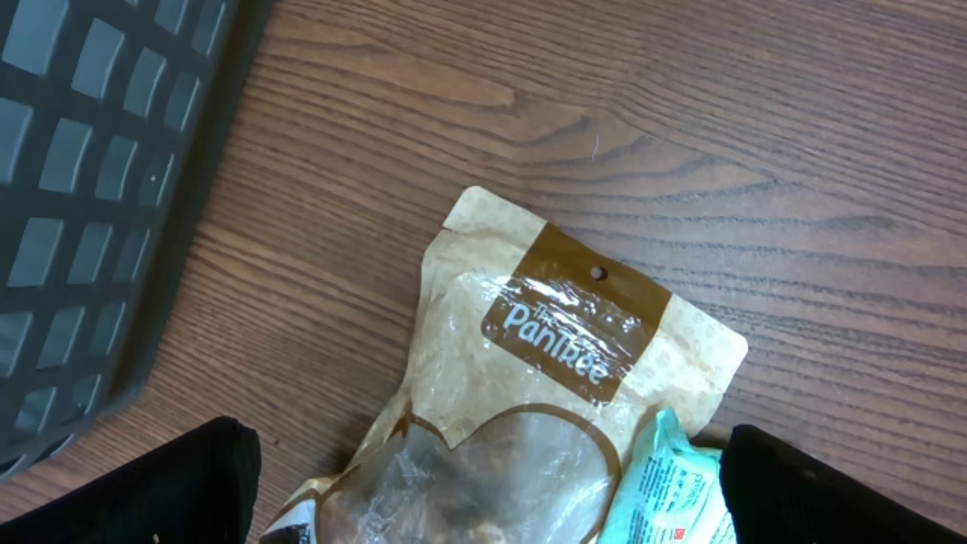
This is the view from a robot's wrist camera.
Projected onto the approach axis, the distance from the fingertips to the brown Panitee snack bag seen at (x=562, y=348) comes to 11.6 centimetres.
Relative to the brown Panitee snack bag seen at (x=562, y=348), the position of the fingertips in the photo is lower.
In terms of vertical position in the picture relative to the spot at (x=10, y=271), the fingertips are further down.
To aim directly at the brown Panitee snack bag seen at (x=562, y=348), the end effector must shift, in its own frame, down.
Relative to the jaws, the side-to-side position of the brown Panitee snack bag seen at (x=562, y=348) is 3.6 centimetres to the right.
